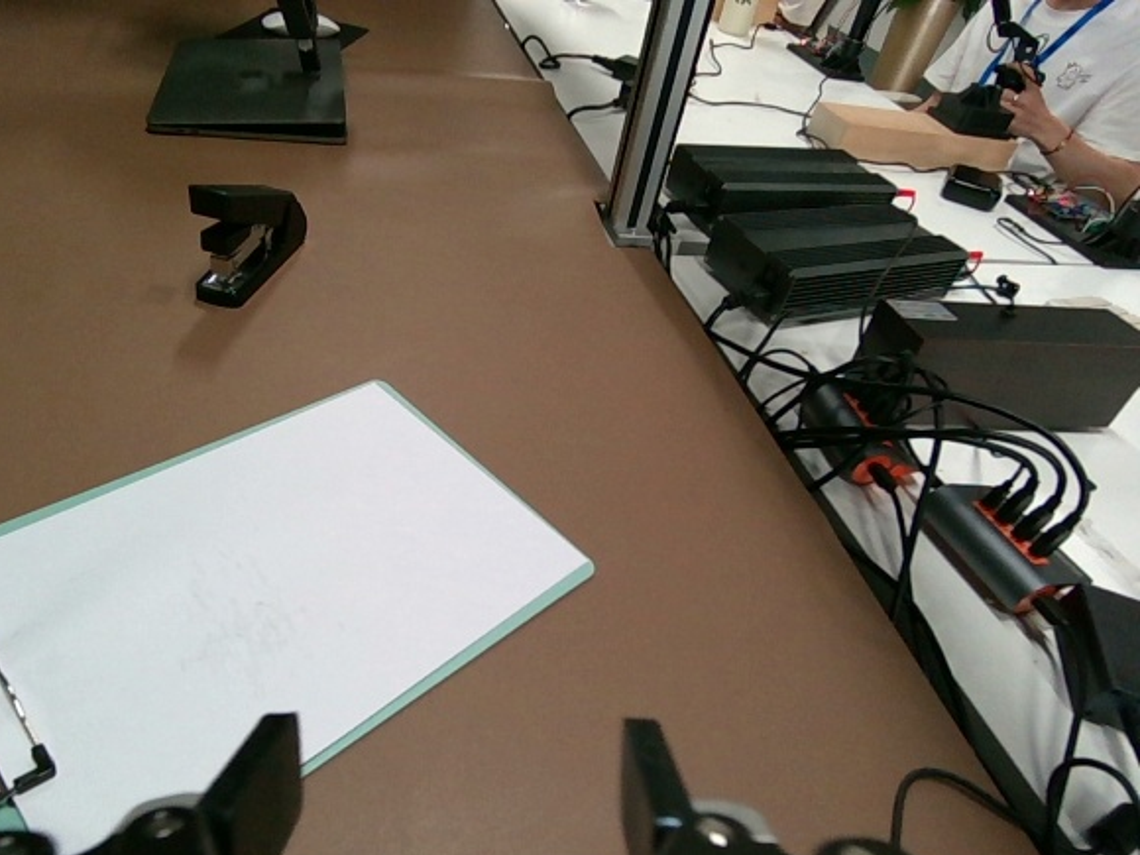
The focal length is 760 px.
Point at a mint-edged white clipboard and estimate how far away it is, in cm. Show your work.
Pixel: (238, 592)
Edges: (20, 701), (526, 505)
Size in pixels = sqrt((526 - 20)^2 + (701 - 505)^2) = 543 px
True size ≈ 28.4 cm
Depth = focal length * true size / size in pixels = 760 * 28.4 / 543 = 39.7 cm
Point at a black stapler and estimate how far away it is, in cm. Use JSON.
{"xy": [240, 240], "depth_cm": 58.8}
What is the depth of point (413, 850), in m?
0.324
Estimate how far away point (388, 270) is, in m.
0.675
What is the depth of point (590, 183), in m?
0.891
